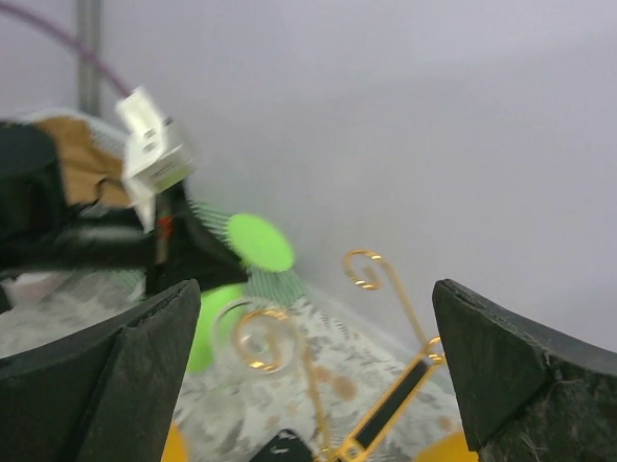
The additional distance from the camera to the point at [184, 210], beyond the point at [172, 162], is 0.047 m.
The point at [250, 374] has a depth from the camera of 0.308 m.
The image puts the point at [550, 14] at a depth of 0.424 m.
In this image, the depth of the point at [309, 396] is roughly 0.603 m.
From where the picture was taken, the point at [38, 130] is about 0.278 m away.
